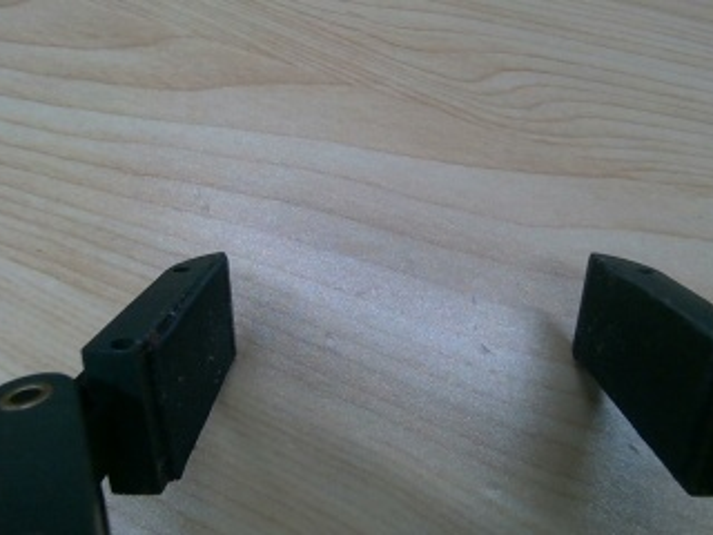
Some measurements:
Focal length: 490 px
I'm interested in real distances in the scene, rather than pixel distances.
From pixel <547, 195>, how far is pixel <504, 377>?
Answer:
I'd say 5.0 centimeters.
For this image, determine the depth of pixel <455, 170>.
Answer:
Its depth is about 12.6 centimeters.
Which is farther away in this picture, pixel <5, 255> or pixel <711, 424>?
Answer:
Pixel <5, 255>.
